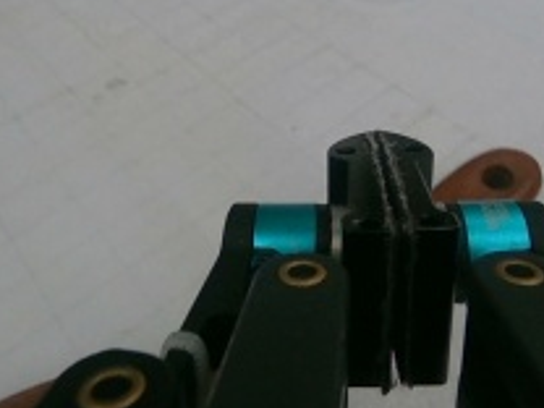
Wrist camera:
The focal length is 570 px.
Q1. What's the z-distance of the surface at (244, 163) from the camera? Reply in plain English.
A1. About 204 millimetres.

Q2. Estimate depth: the spoon @ (487, 173). Reply in plain English.
A2. About 177 millimetres.

Q3. Which is further off, the surface at (275, 132) or the surface at (312, 330)? Reply in plain English.
A3. Probably the surface at (275, 132).

